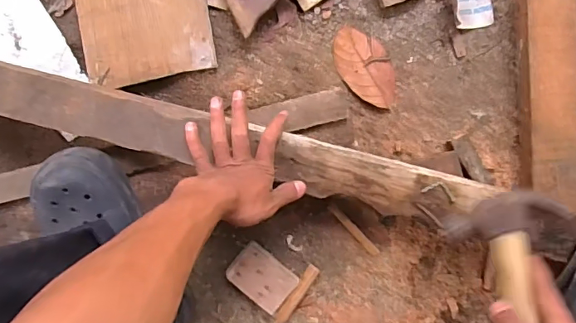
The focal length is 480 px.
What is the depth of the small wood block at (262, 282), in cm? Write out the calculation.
Edges: (236, 256), (286, 298)
Actual size ~ 8.5 cm
Size in the image = sqrt((286 - 236)**2 + (298 - 256)**2) = 65 px
Depth = focal length * actual size / size in the image = 480 * 8.5 / 65 = 62.8 cm
